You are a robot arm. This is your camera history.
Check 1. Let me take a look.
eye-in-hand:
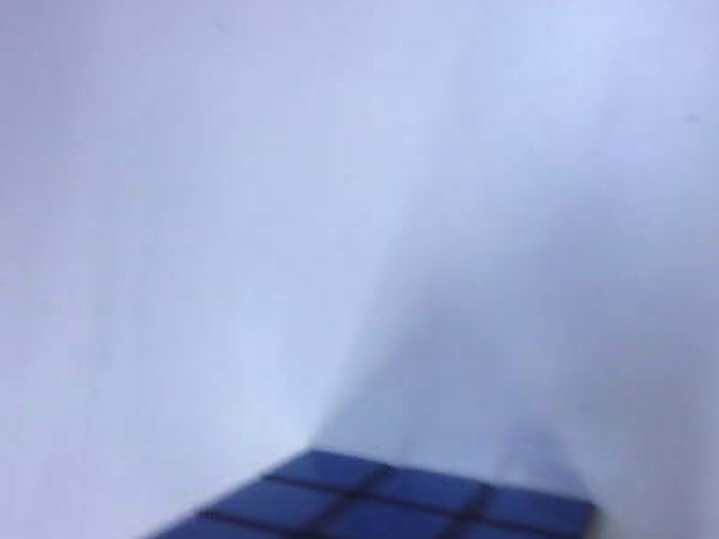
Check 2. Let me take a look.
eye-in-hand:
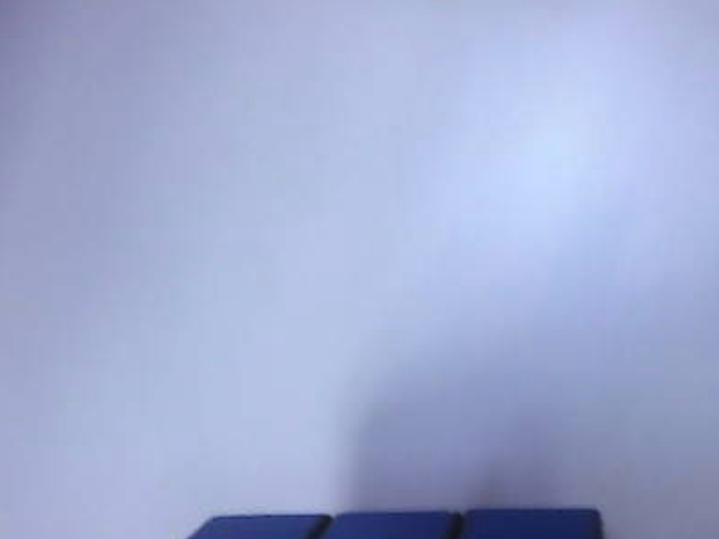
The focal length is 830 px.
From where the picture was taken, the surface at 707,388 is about 0.13 m away.
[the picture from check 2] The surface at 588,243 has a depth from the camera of 0.14 m.
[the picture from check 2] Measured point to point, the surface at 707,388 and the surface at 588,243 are 0.03 m apart.
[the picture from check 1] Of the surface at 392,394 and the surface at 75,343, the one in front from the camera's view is the surface at 392,394.
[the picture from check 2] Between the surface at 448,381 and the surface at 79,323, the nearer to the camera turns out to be the surface at 448,381.
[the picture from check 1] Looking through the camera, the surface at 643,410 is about 0.14 m away.
